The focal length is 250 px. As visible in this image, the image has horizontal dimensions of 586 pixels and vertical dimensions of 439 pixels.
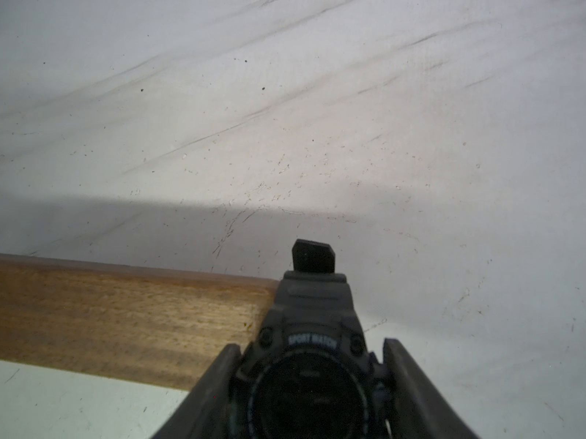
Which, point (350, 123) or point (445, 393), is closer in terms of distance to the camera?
point (445, 393)

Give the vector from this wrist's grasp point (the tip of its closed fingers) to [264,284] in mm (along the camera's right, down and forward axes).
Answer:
(-20, -20, 22)

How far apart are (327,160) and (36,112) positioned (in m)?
0.341

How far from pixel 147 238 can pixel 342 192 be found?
181 mm

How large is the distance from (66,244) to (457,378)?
0.345 meters

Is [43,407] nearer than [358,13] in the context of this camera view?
Yes

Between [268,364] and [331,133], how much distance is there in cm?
20.3

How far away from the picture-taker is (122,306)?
12.5 cm

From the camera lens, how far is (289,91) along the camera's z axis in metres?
0.259

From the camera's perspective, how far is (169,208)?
240mm

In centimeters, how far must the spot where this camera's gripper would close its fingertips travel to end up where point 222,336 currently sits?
4.3

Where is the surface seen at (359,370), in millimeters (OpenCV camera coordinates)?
(20, 41, 72)

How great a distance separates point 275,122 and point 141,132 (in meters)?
0.144

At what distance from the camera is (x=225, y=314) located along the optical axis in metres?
0.115

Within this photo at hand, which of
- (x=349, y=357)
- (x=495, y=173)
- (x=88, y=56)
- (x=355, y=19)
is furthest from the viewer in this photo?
(x=88, y=56)

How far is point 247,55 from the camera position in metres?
0.281

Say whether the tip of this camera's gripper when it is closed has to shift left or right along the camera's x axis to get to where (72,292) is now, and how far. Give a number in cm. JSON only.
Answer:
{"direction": "left", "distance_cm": 11.6}

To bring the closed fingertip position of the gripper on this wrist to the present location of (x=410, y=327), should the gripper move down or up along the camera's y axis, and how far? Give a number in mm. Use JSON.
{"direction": "down", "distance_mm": 27}

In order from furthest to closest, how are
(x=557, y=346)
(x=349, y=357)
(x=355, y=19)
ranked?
1. (x=355, y=19)
2. (x=557, y=346)
3. (x=349, y=357)

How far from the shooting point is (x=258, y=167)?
238 mm

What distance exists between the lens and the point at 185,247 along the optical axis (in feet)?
0.741

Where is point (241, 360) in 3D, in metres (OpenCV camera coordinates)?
(-0.017, 0.044, 0.085)

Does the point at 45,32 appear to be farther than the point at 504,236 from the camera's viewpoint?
Yes

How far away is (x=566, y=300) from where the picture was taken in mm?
169

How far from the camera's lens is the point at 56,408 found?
0.672 ft

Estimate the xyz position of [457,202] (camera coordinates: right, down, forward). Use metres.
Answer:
(0.141, -0.014, 0.201)

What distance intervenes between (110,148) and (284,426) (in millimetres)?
297
